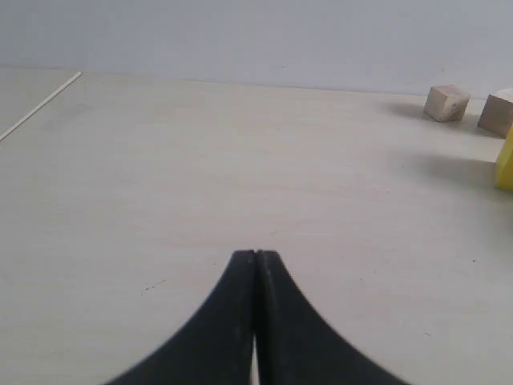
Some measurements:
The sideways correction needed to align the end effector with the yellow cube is 27 cm to the right.
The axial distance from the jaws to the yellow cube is 31 cm.
